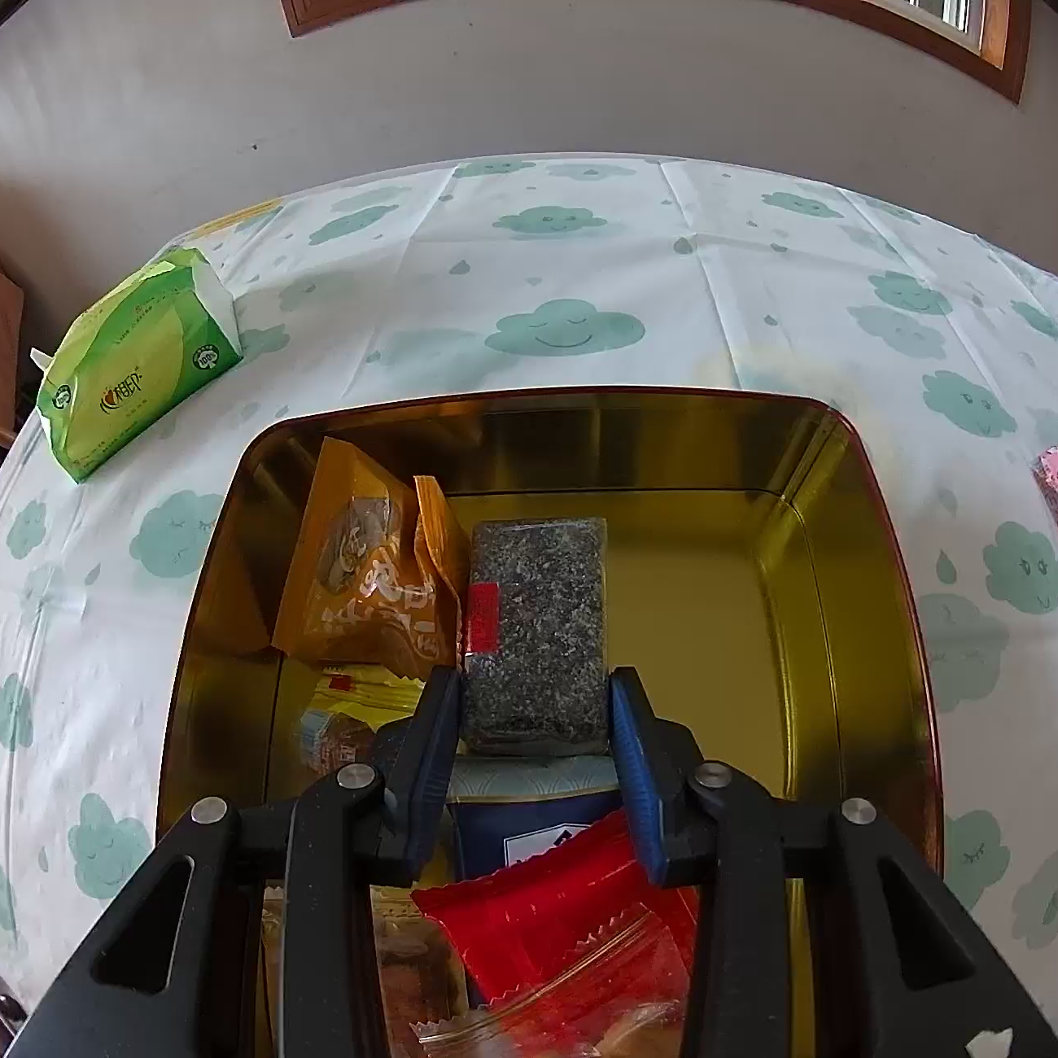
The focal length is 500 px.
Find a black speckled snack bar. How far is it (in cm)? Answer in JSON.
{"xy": [534, 652], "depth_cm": 11.7}
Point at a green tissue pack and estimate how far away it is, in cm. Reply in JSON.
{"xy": [163, 332], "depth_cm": 18.9}
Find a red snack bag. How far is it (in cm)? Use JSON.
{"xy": [516, 924], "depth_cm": 8.7}
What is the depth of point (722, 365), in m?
0.194
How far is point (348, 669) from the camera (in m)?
0.129
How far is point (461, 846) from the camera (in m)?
0.107
